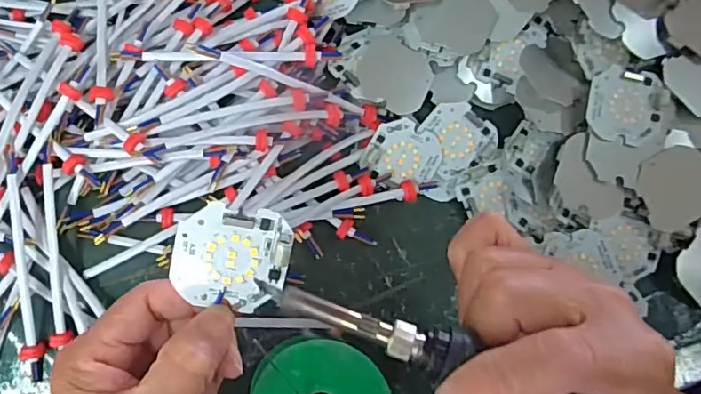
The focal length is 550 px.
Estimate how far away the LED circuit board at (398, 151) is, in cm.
35.1
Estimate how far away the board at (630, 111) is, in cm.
33.9
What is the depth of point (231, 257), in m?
0.225
